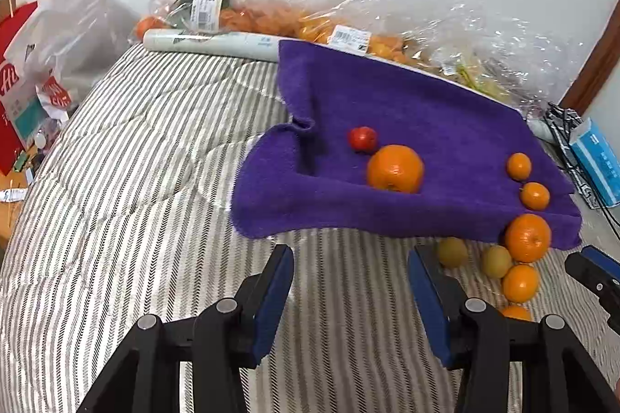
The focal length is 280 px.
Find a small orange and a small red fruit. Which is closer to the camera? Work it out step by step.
Small orange: at (394, 166), depth ≈ 19.8 cm
Small red fruit: at (361, 138), depth ≈ 23.6 cm
Comparison: 19.8 < 23.6
Closer: small orange
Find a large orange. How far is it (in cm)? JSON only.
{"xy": [529, 233], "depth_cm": 19.2}
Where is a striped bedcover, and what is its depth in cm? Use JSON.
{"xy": [122, 233], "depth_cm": 14.3}
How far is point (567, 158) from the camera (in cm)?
38.7
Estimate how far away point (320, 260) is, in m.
0.181
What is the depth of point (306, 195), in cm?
17.2
